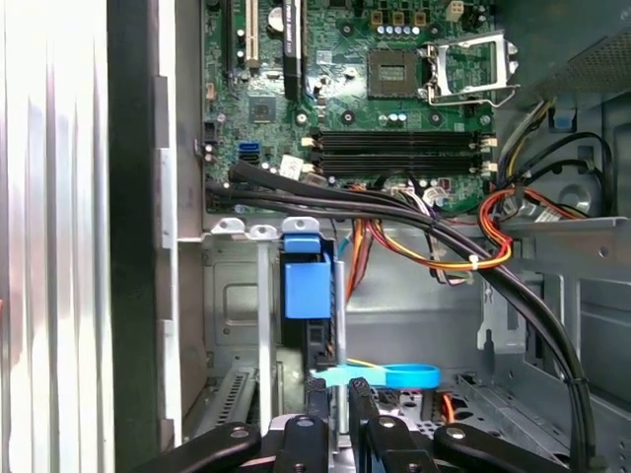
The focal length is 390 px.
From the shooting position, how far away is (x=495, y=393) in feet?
1.055

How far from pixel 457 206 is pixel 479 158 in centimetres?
4.3

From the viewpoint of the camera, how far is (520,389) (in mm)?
301

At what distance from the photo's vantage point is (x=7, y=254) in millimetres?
330

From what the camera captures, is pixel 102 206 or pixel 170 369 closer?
pixel 170 369

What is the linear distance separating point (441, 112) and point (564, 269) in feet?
0.527

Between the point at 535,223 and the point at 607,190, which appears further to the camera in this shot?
the point at 607,190

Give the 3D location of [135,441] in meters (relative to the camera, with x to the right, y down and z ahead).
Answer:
(-0.077, 0.086, 0.166)

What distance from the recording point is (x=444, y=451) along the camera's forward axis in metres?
0.104

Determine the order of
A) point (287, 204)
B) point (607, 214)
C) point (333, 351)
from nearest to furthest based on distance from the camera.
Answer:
point (333, 351)
point (287, 204)
point (607, 214)

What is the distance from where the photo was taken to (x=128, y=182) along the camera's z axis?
0.165m

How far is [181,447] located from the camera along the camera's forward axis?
97 mm

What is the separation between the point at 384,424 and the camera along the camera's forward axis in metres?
0.112

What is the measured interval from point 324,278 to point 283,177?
9.4cm

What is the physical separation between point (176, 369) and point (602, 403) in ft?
0.757

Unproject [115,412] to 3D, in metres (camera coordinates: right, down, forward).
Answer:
(-0.085, 0.073, 0.165)

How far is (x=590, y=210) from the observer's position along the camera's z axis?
0.344m

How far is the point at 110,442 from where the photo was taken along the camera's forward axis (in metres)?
0.165

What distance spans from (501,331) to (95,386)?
0.340m

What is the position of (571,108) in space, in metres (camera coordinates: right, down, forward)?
(0.229, -0.118, 0.345)

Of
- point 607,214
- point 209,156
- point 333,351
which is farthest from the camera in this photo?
point 607,214

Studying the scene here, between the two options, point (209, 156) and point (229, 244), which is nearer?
point (209, 156)

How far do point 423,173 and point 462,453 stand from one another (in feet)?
0.839
